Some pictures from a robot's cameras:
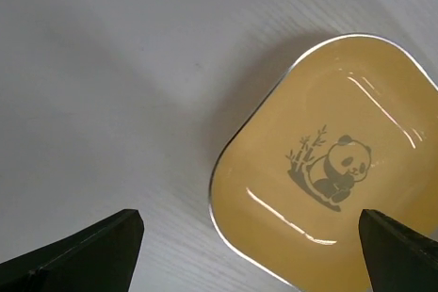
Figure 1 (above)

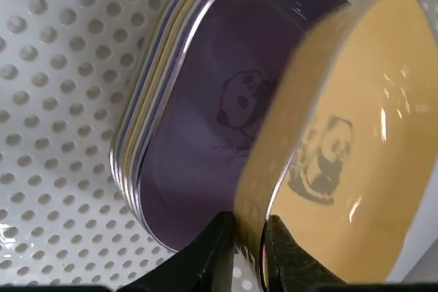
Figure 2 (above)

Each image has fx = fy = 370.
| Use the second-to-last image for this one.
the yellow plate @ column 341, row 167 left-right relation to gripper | Right. |
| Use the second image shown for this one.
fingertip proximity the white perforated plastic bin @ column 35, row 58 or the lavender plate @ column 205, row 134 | The lavender plate. |
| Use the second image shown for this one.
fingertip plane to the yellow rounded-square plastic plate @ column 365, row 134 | 7 cm. |
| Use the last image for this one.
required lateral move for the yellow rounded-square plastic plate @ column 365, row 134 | Right. |
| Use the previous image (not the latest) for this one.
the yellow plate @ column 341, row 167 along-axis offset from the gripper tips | 8 cm. |
